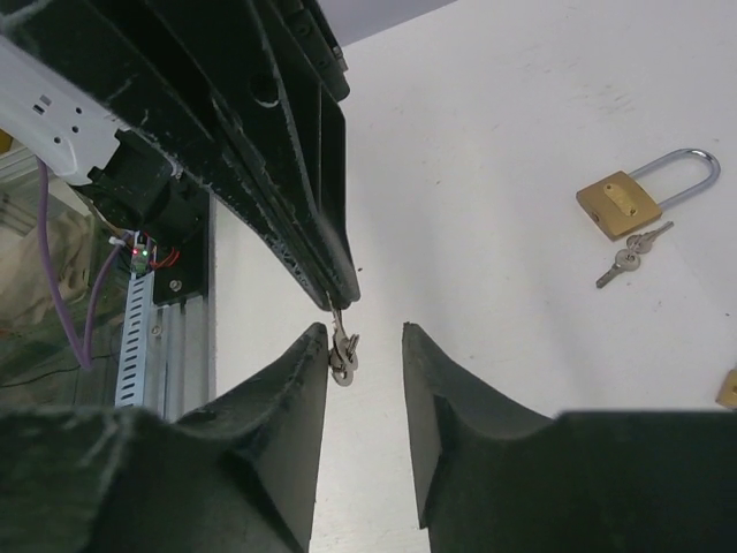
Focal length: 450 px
### how long is the thing, the padlock seen at (617, 204)
123 mm

### What's the distance between the padlock seen at (617, 204) and the small silver key seen at (625, 259)?
50 mm

### How far from the camera would you say the padlock seen at (617, 204) is?
393 mm

